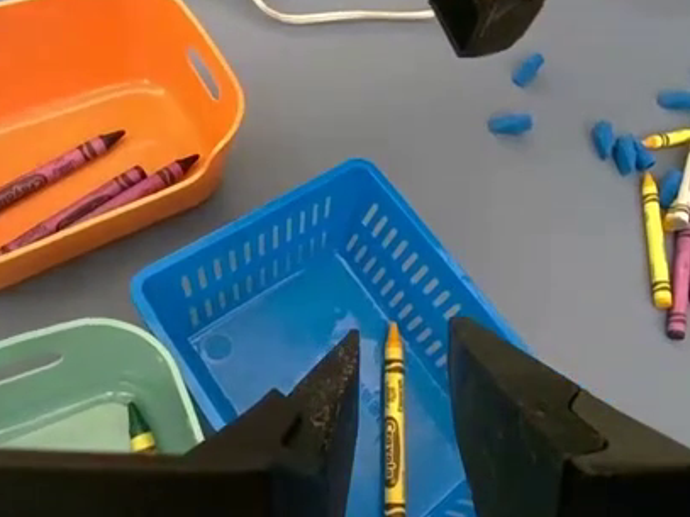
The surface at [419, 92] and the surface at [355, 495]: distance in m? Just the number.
0.234
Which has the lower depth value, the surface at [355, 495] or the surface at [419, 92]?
surface at [355, 495]
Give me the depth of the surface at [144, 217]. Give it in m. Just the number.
0.242
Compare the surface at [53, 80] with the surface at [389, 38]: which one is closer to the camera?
surface at [53, 80]
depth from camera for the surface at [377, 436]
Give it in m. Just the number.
0.243
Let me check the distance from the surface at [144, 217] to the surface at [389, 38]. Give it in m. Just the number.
0.204
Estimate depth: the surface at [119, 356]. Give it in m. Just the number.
0.200
